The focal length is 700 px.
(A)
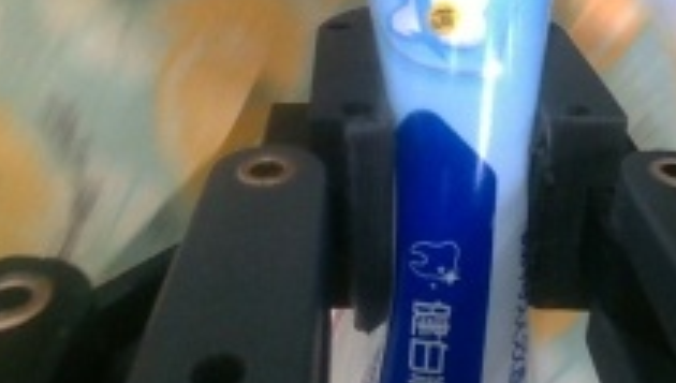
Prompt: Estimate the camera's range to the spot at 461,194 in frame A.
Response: That's 8.5 cm.

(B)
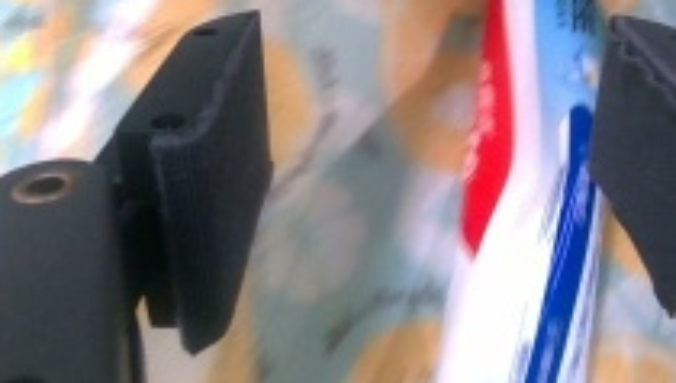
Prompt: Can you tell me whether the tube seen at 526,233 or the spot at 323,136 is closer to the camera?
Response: Pretty sure it's the tube seen at 526,233.

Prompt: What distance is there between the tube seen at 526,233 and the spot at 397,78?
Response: About 7.0 cm apart.

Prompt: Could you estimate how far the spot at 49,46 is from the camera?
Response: 25.7 cm from the camera.

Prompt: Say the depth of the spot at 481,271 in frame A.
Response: The camera is 8.6 cm from the spot at 481,271 in frame A.

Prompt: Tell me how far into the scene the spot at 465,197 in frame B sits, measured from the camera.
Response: About 20.5 cm from the camera.

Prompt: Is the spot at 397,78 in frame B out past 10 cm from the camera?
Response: Yes.

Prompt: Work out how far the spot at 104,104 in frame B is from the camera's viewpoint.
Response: It's roughly 24.5 cm from the lens.

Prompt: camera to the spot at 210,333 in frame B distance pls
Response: Roughly 9.3 cm from the viewpoint.

